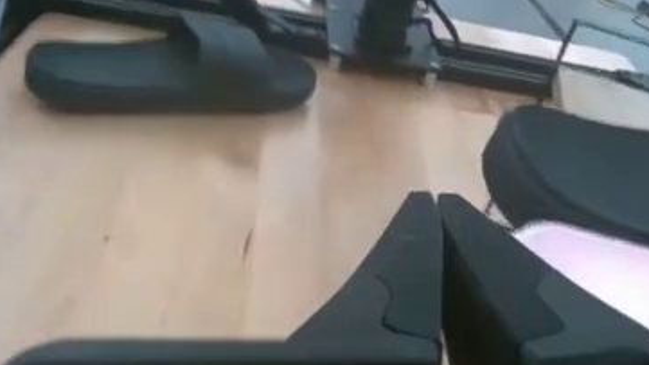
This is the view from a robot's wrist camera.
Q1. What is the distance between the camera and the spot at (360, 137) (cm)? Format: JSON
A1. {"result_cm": 52.5}

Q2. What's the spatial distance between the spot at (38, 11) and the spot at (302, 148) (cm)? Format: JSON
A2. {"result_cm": 30.8}

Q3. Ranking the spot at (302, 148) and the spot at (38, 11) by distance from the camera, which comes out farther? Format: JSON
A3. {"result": "spot at (38, 11)"}

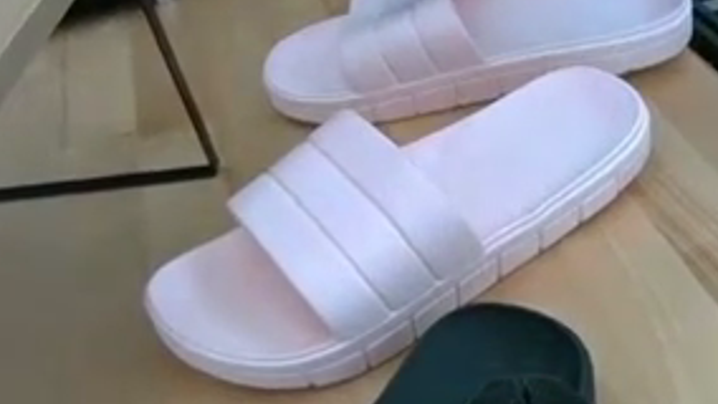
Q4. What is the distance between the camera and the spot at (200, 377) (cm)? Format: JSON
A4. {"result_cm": 36.6}

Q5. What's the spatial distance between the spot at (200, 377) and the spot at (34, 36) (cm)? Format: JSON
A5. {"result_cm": 15.3}

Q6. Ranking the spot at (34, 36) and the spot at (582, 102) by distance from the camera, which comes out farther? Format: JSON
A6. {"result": "spot at (582, 102)"}

